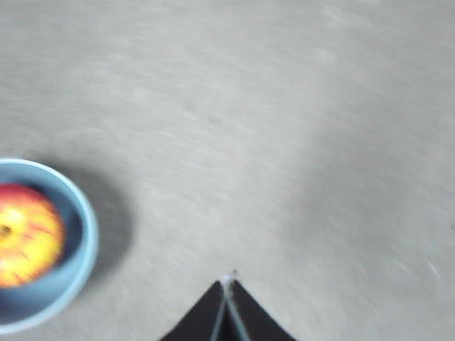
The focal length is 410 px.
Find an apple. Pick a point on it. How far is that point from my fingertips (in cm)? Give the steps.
Where the fingertips would meet: pixel (227, 290), depth ~ 13.4 cm
Apple: pixel (5, 233), depth ~ 28.1 cm
Forward = object depth - fingertip depth = 28.1 - 13.4 = 14.7 cm
Right of the fingertips ~ -15.0 cm
Down from the fingertips ~ -1.1 cm
Total distance = sqrt(forward**2 + right**2 + down**2) = sqrt(14.7**2 + (-15.0)**2 + (-1.1)**2) = 21.0 cm
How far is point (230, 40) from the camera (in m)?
0.399
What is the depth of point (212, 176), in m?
0.372
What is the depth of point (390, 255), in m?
0.378
